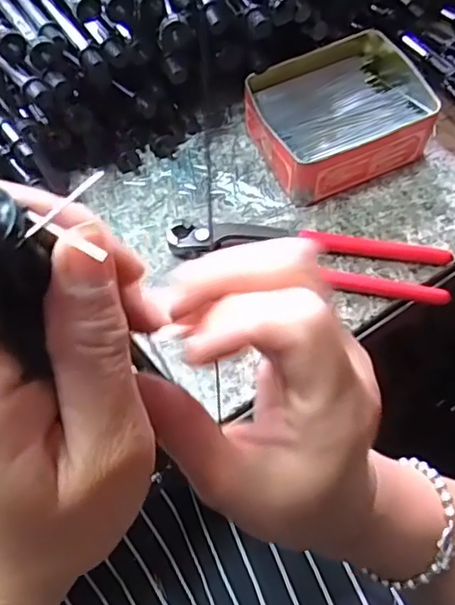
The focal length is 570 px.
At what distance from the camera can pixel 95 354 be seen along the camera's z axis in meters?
0.13

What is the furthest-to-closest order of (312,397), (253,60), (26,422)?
(253,60) > (312,397) > (26,422)

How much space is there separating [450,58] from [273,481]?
45.9 centimetres

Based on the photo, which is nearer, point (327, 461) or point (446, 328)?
point (327, 461)

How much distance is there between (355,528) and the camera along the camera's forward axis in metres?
0.22

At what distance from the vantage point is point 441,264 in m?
0.41

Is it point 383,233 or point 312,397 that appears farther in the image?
point 383,233

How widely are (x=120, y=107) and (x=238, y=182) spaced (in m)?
0.10

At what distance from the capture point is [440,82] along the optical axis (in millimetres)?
493

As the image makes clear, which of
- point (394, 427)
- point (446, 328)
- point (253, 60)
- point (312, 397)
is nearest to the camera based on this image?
point (312, 397)

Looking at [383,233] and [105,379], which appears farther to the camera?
[383,233]

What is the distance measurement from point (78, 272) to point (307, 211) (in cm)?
32.5

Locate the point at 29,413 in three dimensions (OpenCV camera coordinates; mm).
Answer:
(-44, 25, 127)

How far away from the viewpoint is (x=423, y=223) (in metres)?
0.42

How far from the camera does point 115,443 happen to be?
13.5 centimetres

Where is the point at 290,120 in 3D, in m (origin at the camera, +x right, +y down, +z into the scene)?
(0.049, -0.141, 0.446)

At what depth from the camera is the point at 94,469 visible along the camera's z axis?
133 millimetres

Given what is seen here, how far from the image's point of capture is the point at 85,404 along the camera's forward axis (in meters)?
0.13

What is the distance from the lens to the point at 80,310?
131mm

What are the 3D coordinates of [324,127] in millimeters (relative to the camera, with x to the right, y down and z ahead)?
(74, -133, 441)

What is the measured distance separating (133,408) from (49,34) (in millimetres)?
330

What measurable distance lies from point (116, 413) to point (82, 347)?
18 mm

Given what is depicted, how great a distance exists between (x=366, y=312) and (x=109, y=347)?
0.953 ft
